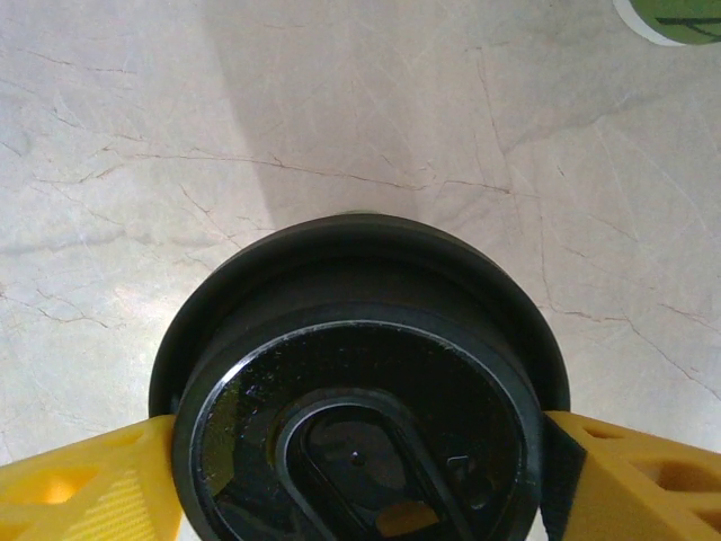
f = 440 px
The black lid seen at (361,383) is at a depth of 0.079 meters.
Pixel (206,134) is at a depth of 0.186 meters.
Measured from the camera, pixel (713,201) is 0.186 meters away.
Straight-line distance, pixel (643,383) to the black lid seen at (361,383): 0.191 meters.
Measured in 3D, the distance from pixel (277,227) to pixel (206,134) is 0.048 meters.
